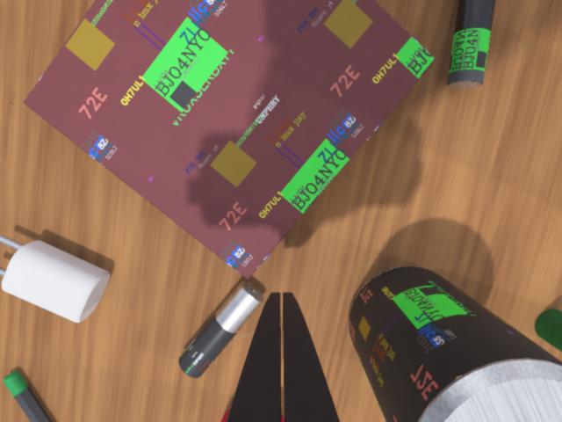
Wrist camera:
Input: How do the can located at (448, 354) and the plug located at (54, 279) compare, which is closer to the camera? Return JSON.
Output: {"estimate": "can"}
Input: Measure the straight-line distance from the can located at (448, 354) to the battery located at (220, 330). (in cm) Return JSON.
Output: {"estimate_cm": 12.7}
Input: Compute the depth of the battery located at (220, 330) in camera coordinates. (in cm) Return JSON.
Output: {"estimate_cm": 20.6}
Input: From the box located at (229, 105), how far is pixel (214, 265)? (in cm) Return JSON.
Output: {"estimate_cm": 9.9}
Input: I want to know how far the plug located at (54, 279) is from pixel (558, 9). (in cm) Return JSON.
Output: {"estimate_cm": 32.8}
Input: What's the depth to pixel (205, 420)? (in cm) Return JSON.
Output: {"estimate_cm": 23.6}
